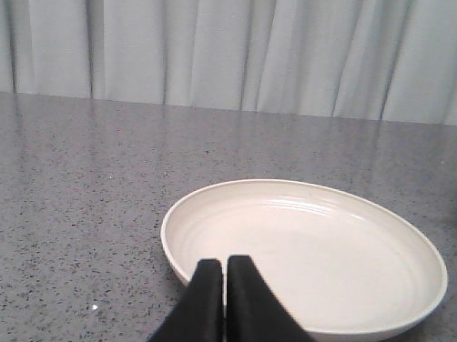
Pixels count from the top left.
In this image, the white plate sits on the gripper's right.
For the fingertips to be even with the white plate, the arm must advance 172 millimeters.
